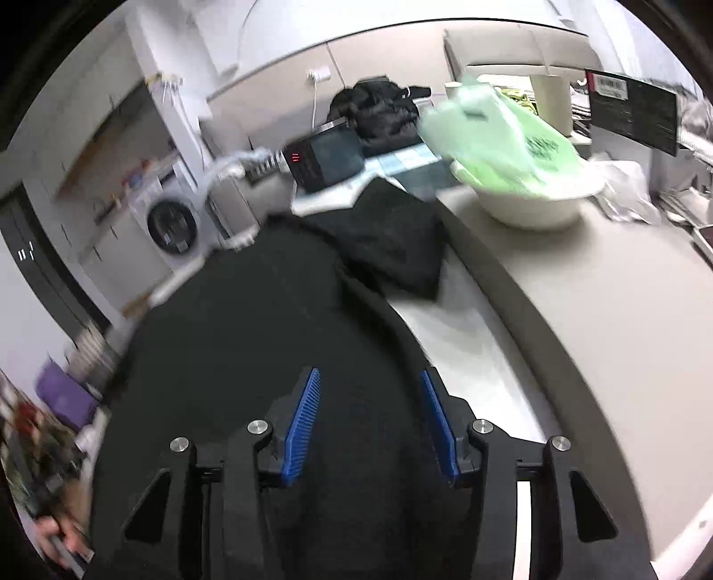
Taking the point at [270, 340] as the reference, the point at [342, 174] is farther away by 67.9 cm.
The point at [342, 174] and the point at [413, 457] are 100.3 cm apart.
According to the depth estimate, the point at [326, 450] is 17.2 cm from the camera.
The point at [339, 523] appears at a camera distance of 13.0 cm.
